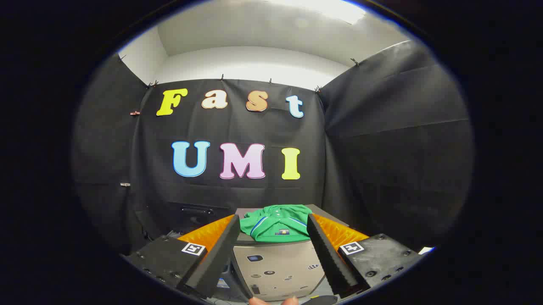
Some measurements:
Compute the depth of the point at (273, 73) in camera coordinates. 129.8 cm
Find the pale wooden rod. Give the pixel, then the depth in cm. The camera can't see the pale wooden rod from here.
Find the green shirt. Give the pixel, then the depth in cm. (277, 224), 35.9 cm
